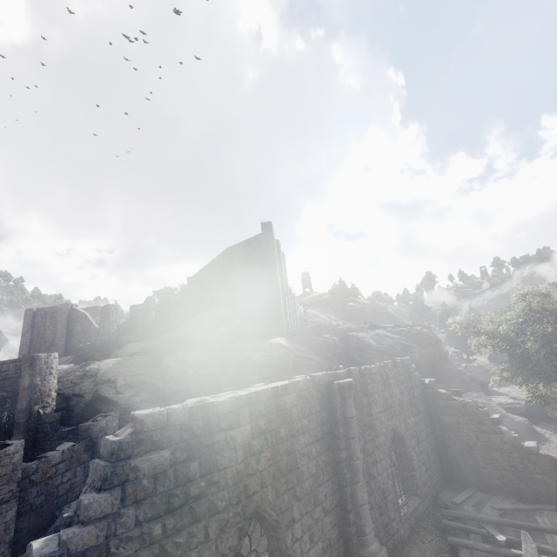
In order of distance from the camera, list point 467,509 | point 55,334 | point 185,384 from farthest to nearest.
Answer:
point 55,334 → point 185,384 → point 467,509

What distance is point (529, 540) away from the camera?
9.45m

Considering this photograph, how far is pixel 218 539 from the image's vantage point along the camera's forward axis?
624 centimetres

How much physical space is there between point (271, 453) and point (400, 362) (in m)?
10.1

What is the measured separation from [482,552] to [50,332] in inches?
1593

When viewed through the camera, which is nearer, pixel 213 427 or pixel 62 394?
pixel 213 427

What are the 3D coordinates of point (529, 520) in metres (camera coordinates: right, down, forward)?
(10.17, 9.78, 11.28)

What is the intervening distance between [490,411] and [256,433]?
24.6 meters

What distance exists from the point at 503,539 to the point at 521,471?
5379 millimetres

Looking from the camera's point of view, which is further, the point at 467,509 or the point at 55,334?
the point at 55,334

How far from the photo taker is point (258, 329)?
24.6 m

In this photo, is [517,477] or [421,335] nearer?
[517,477]

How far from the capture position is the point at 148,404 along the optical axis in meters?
18.9

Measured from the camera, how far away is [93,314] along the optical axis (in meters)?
49.8

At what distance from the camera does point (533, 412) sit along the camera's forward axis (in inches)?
1000

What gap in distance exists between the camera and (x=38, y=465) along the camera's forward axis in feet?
41.1

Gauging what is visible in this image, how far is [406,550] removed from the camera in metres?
10.6

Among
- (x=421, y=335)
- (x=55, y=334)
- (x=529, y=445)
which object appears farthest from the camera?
(x=55, y=334)

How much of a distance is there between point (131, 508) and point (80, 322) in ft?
109

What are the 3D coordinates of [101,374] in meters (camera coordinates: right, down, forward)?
(-13.28, 7.21, 20.88)

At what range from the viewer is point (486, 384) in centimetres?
3117

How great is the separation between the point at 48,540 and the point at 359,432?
29.5 feet

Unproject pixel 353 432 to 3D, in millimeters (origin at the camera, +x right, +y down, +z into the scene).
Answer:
(2650, 5408, 9805)
